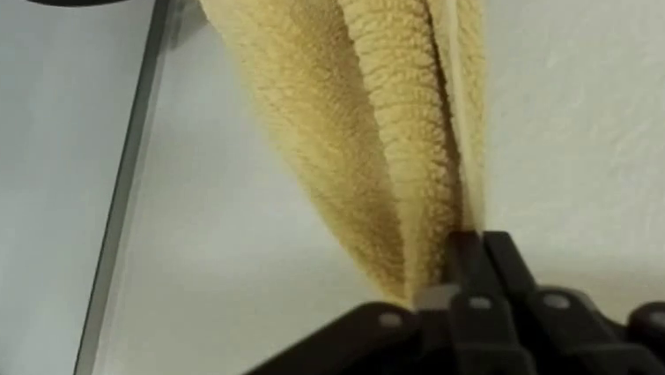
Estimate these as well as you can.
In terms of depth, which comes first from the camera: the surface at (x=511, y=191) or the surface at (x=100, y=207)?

The surface at (x=511, y=191) is nearer.

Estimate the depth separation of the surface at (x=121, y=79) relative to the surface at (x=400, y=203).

My estimate is 973 mm.

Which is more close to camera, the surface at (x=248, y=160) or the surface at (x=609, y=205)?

The surface at (x=609, y=205) is nearer.

